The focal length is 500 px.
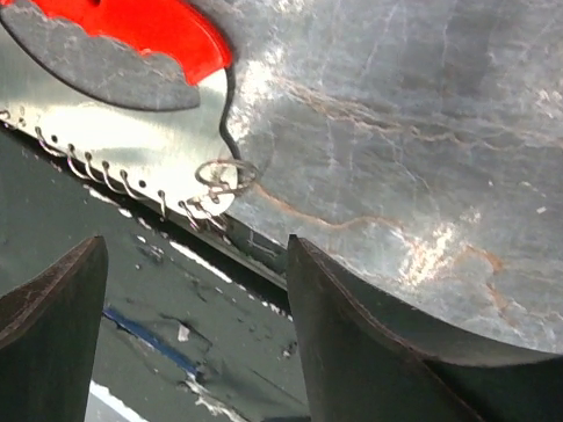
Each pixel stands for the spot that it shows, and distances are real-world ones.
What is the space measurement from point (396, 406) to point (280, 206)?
0.430 ft

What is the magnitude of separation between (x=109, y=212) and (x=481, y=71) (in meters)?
0.16

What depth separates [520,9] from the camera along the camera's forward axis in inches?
5.89

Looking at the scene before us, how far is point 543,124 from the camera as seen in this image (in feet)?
0.53

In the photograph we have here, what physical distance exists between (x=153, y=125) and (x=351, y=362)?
141 millimetres

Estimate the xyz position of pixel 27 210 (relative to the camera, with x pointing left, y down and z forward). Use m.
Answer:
(0.130, 0.000, 0.240)

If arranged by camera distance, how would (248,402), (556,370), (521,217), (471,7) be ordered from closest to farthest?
1. (556,370)
2. (471,7)
3. (521,217)
4. (248,402)

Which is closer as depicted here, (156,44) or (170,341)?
(156,44)

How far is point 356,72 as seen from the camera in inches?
6.65

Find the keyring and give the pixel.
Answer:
(231, 177)

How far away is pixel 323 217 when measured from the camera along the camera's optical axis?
0.639 ft

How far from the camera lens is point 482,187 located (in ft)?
0.57

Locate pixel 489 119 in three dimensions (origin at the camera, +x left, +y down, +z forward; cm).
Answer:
(-6.3, -2.8, 16.4)

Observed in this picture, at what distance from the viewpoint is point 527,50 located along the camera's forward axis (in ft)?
0.50

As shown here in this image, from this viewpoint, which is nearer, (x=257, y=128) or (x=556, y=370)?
(x=556, y=370)

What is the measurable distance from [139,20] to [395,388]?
160mm

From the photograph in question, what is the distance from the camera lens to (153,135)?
20.2cm

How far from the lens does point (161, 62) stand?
18.8cm
